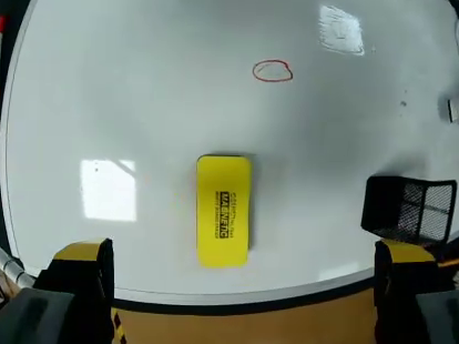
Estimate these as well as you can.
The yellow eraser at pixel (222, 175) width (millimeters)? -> ~48 mm.
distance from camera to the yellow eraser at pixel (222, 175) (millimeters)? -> ~209 mm.
